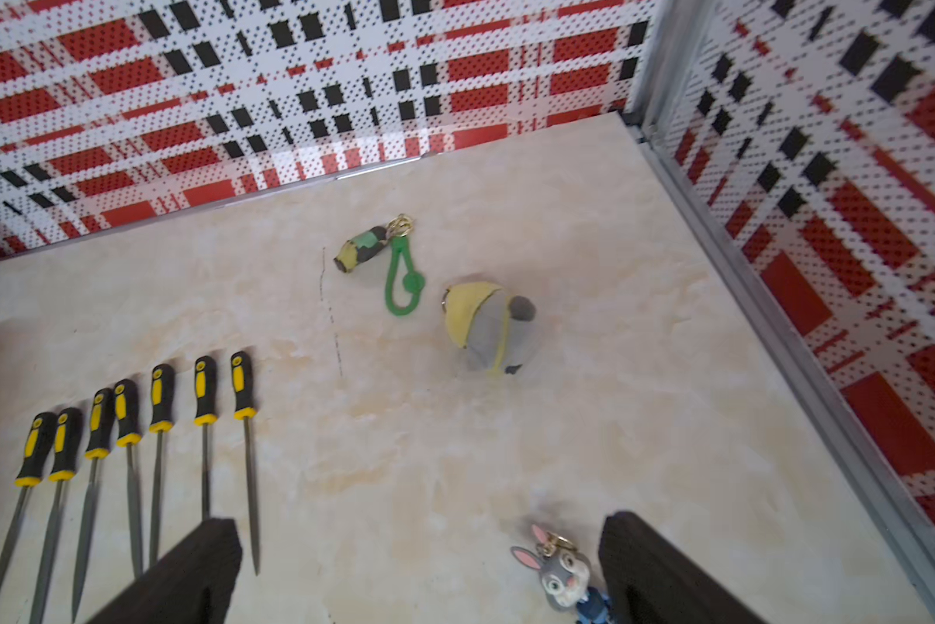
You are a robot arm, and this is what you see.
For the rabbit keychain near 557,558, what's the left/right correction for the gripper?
88 millimeters right

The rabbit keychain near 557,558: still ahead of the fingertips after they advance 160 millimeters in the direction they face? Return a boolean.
false

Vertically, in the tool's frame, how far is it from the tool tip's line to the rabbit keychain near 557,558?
145 millimeters down

